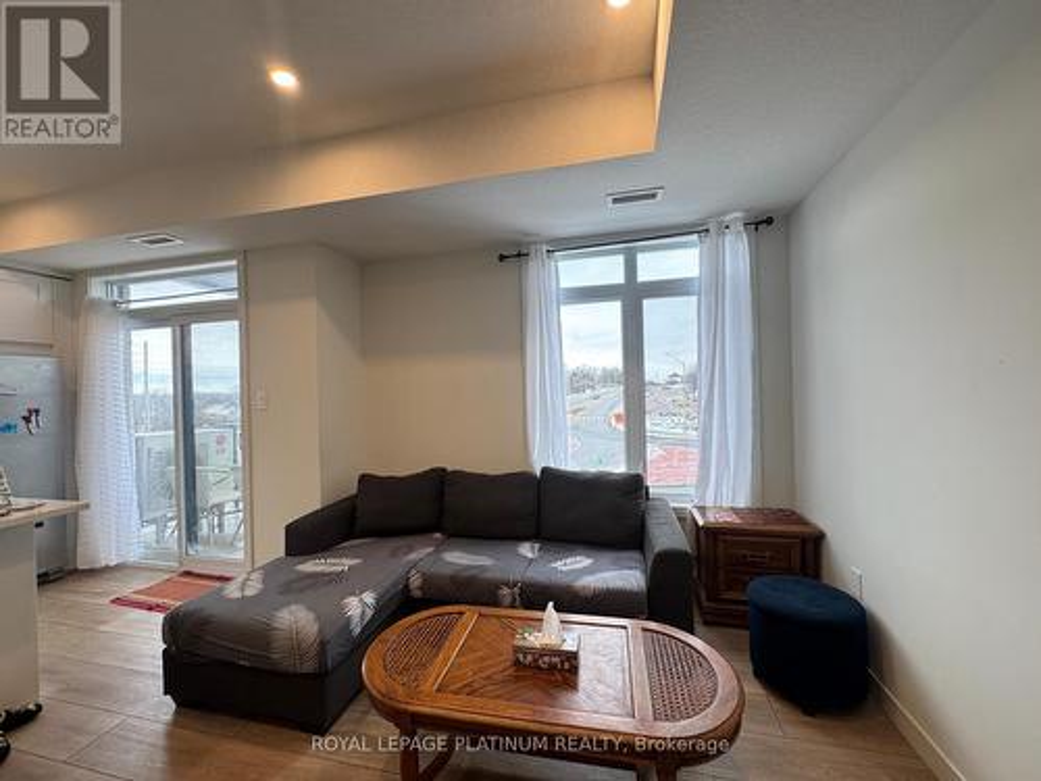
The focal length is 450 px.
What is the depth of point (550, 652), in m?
1.479
